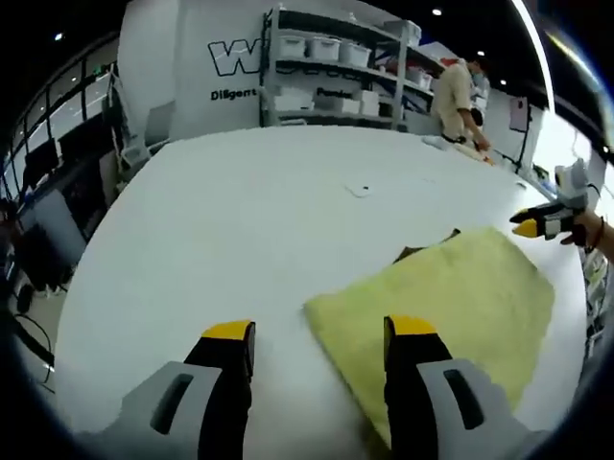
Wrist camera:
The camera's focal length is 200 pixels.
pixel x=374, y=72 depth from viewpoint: 1607 mm
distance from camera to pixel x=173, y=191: 295 mm
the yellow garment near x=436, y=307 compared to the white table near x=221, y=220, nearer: The yellow garment
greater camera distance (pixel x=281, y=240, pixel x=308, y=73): Pixel x=308, y=73
